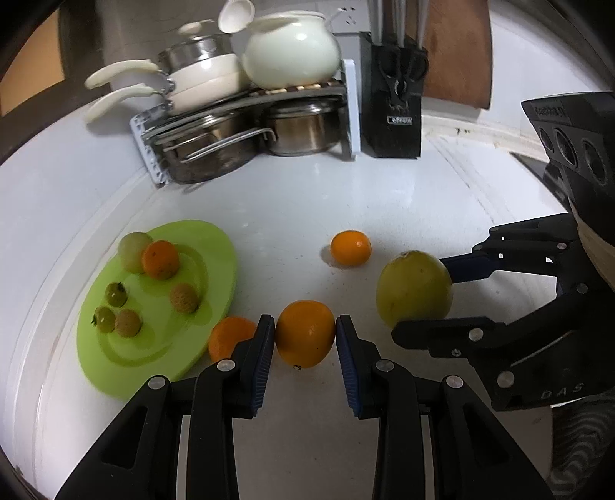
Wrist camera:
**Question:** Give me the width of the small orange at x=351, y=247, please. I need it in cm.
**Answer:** Approximately 3.6 centimetres.

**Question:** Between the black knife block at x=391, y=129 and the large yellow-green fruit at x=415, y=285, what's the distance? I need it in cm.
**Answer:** approx 32.0 centimetres

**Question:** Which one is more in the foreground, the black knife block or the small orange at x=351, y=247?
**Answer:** The closer one is the small orange.

